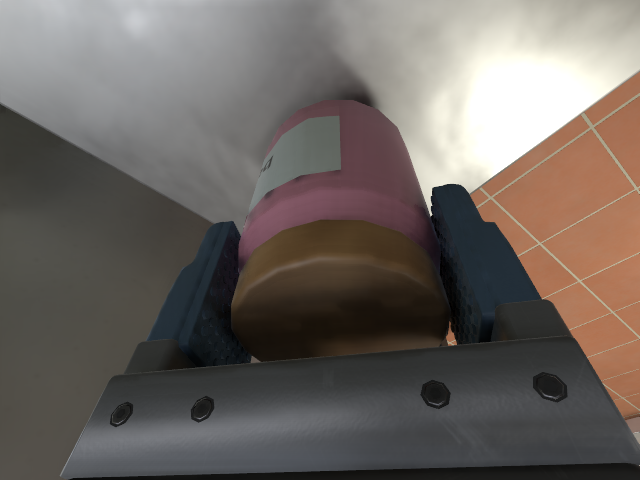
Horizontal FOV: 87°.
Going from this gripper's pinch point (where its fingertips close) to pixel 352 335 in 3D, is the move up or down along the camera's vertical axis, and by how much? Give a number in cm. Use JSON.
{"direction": "down", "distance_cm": 2.8}

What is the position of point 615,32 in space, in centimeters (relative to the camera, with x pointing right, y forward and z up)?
(13.0, 14.9, 9.1)

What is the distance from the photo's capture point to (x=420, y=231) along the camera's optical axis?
101 mm

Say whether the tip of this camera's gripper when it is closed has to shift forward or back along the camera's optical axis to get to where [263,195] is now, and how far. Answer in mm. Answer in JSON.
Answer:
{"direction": "back", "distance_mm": 20}

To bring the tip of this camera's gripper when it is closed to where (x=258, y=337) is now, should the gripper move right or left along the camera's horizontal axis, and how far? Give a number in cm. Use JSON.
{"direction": "left", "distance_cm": 2.6}

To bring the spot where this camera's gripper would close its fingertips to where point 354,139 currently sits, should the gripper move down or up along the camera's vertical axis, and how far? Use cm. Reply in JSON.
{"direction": "up", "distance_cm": 3.7}

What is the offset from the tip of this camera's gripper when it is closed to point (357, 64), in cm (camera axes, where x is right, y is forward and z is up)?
(1.1, 3.0, 8.5)

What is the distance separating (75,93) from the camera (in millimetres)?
175

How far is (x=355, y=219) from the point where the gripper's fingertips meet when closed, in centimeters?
3.8

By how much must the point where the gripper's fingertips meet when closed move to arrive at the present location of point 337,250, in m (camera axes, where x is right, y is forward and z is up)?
(-0.003, -0.049, -0.001)

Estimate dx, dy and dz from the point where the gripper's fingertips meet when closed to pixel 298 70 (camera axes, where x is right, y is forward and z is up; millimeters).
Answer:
(-17, 32, 83)

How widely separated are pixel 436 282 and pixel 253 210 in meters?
0.06

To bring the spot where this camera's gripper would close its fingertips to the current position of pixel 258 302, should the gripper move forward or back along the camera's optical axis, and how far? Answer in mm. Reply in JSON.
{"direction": "back", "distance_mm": 39}

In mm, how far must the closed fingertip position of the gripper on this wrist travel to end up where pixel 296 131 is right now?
47

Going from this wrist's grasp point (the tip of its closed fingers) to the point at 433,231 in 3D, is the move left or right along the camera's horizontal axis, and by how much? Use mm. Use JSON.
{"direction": "right", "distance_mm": 29}

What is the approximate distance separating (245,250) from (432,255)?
2.35 inches

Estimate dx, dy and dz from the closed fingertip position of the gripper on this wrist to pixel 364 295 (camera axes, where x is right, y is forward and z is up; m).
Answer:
(0.005, -0.042, -0.014)

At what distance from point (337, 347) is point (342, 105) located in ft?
0.33

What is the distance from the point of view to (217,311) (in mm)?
103

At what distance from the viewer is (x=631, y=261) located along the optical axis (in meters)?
1.22
